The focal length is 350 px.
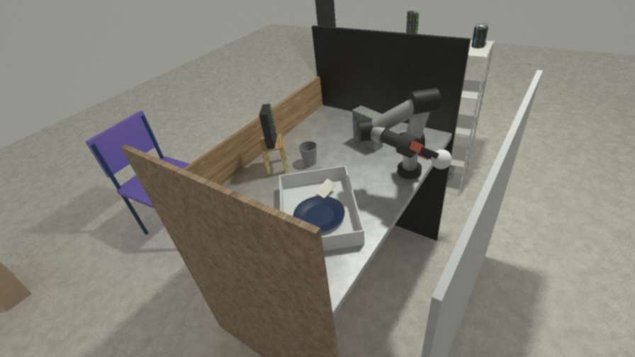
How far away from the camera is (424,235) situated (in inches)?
92.70

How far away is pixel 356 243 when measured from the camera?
1.28m

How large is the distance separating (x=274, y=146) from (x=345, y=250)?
1.961ft

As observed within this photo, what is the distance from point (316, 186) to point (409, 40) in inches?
32.50

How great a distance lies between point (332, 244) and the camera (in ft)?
4.18

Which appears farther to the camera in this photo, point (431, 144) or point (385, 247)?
point (385, 247)

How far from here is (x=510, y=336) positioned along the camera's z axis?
1.79m

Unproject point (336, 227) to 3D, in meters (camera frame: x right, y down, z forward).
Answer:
(0.077, 0.194, 1.369)

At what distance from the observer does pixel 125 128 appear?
7.606 ft

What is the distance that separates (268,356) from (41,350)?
1.37 metres

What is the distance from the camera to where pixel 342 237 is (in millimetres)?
1256

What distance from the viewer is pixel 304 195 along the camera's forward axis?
1.54 meters

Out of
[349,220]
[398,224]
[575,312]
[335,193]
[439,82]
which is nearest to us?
[349,220]

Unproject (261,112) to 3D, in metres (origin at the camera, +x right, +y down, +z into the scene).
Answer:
(-0.240, -0.283, 1.498)

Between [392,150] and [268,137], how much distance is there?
622 mm

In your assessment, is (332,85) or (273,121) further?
(332,85)

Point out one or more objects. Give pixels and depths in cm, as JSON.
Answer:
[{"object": "cup", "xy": [308, 156], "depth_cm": 166.1}, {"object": "ball", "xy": [441, 159], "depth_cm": 116.1}, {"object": "card", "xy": [325, 188], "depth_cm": 151.6}, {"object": "plate", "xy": [320, 212], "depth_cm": 144.0}]

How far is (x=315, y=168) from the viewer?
1691mm
